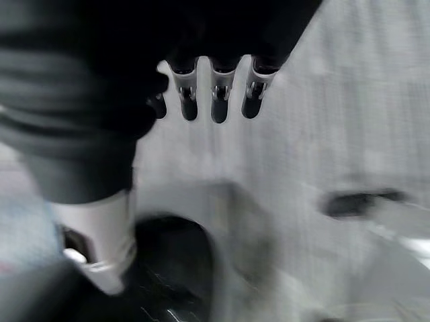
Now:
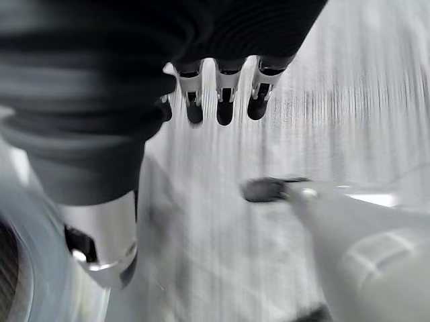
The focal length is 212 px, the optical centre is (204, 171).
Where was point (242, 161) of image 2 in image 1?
[321, 168]
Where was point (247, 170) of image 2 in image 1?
[327, 178]
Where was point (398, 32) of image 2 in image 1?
out of view
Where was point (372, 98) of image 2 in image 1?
out of view
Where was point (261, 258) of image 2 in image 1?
[351, 262]
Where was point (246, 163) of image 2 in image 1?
[325, 170]
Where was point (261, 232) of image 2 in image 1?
[349, 238]
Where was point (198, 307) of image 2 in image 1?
[292, 301]
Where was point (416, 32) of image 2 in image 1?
out of view
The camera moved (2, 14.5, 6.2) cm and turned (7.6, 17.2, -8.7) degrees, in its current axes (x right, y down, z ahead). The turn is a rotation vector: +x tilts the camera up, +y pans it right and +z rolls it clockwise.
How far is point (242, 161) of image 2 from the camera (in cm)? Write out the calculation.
Same point in image 1: (321, 168)
Lens distortion: small
With the camera's turn undone = (321, 168) rotated by (-7.6, -17.2, 8.7) degrees = (246, 207)
Disparity in y = 207 − 161 = 46 px
Pixels from centre = 207 − 171 = 36 px
Depth = (focal length × move down − pixels from centre × move ahead) / disparity = (212 × 14.5 − 36 × 6.2) / 46 = (3074 − 223.2) / 46 = 2850.8 / 46 = 62.0 cm
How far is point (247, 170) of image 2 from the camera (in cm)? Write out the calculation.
Same point in image 1: (327, 178)
Lens distortion: small
With the camera's turn undone = (327, 178) rotated by (-7.6, -17.2, 8.7) degrees = (250, 216)
Disparity in y = 216 − 170 = 46 px
Pixels from centre = 216 − 171 = 45 px
Depth = (focal length × move down − pixels from centre × move ahead) / disparity = (212 × 14.5 − 45 × 6.2) / 46 = (3074 − 279) / 46 = 2795 / 46 = 60.8 cm
